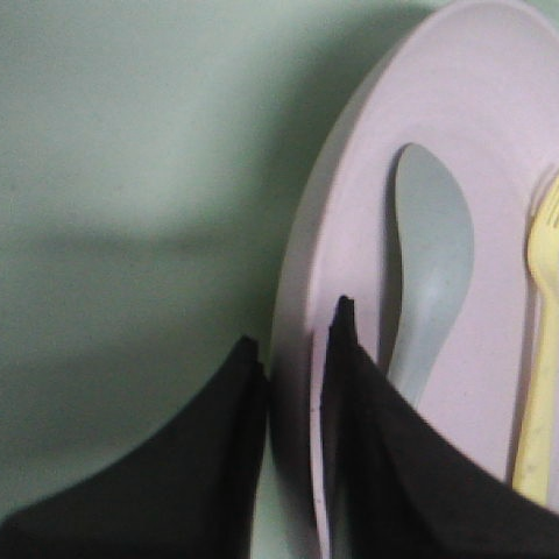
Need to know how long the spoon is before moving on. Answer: Around 7.7 centimetres
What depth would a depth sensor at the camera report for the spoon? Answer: Around 19.4 centimetres
